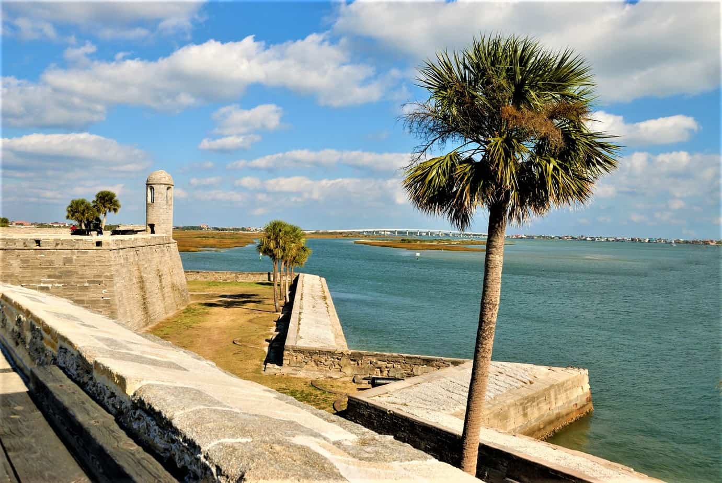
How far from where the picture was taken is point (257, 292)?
1670 inches

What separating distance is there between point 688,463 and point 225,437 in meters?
18.2

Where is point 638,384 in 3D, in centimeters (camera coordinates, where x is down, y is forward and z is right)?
(692, 2267, 1338)

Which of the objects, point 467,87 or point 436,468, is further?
point 467,87

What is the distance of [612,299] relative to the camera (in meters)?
55.7

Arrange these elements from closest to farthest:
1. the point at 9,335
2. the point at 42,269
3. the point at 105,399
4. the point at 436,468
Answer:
1. the point at 436,468
2. the point at 105,399
3. the point at 9,335
4. the point at 42,269

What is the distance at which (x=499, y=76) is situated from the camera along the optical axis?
842cm

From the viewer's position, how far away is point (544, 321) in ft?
127

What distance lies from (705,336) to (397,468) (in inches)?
1662

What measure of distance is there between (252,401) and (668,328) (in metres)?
43.4

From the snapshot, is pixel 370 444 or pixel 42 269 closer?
pixel 370 444

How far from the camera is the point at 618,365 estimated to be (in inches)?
1030

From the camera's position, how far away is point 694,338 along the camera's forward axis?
113ft

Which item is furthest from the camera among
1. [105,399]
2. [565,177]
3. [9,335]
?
[565,177]

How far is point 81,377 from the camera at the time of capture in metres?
3.32

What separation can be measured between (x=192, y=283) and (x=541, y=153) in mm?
43268

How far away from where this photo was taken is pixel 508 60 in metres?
8.34

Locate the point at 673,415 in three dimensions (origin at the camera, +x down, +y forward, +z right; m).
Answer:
(7.04, 19.05, 12.64)

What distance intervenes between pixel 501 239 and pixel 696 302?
5890 centimetres

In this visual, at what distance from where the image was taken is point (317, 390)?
1652 cm

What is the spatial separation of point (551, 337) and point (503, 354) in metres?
7.39

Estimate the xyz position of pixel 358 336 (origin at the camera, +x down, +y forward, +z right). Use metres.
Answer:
(6.19, 30.67, -0.14)

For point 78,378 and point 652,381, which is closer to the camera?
point 78,378
